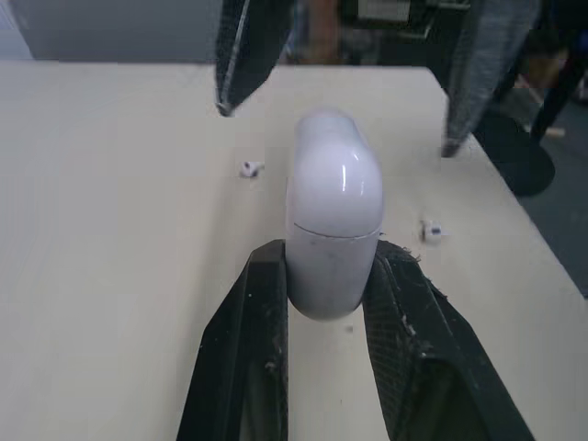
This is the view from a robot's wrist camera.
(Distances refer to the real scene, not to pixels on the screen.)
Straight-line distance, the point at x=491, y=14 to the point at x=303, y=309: 3.4 in.
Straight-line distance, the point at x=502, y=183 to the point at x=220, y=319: 13.6 in.
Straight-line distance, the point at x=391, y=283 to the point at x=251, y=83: 2.8 in.
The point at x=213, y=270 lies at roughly 10.0 in from the camera.
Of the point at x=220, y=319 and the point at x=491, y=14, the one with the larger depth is the point at x=491, y=14.
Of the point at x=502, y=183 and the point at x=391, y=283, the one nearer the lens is the point at x=391, y=283.
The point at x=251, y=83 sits 4.2 in from the camera.
